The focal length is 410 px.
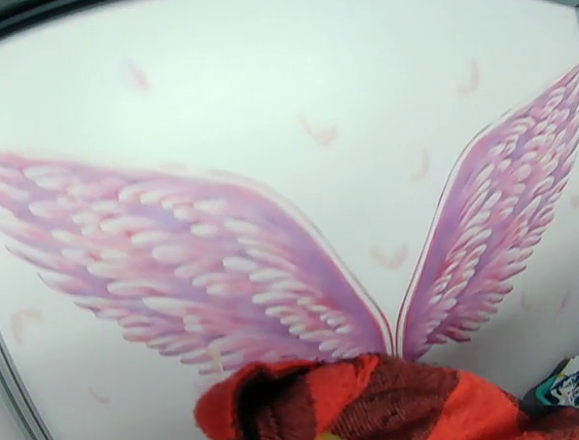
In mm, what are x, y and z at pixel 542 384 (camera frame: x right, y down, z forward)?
(598, 375, 756)

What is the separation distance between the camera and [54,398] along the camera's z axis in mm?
495

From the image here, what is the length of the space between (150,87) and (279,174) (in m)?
0.202

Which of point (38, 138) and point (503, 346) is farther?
point (503, 346)

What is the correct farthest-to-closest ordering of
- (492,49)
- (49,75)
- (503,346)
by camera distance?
(503,346), (492,49), (49,75)

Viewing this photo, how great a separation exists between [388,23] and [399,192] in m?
0.250

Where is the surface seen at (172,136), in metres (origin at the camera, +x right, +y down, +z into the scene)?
(-0.144, -0.104, 0.487)

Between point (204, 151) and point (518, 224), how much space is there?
0.548m

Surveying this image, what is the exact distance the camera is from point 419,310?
626 millimetres

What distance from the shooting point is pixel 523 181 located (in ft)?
2.106

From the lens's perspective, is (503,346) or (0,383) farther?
(503,346)

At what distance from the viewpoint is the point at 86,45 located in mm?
435

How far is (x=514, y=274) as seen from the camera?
0.672 meters

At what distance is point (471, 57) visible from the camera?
57.5 centimetres

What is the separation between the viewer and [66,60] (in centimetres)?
43.1

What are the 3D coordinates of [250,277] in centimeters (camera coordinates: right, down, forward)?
(-5.2, 7.7, 54.4)

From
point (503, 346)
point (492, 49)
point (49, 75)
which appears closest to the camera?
point (49, 75)

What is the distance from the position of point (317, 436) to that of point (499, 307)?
723mm

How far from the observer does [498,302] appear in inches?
26.53

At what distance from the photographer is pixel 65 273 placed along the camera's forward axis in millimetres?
477

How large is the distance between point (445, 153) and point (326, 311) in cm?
29.9

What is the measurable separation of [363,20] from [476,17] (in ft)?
0.730

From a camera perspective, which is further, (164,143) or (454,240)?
(454,240)
